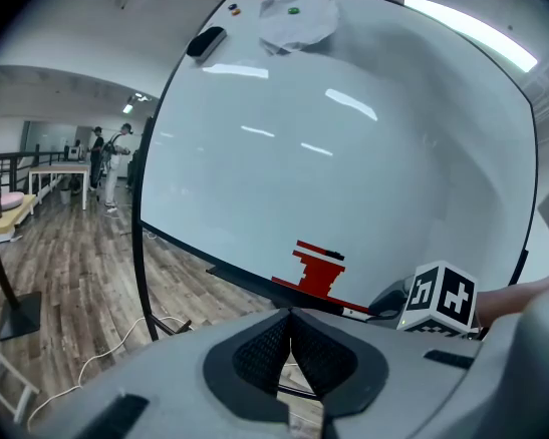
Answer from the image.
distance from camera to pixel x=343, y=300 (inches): 10.2
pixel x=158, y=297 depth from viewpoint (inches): 40.7
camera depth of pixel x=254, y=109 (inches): 10.6
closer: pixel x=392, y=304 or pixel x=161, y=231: pixel x=392, y=304
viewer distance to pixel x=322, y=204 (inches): 10.1
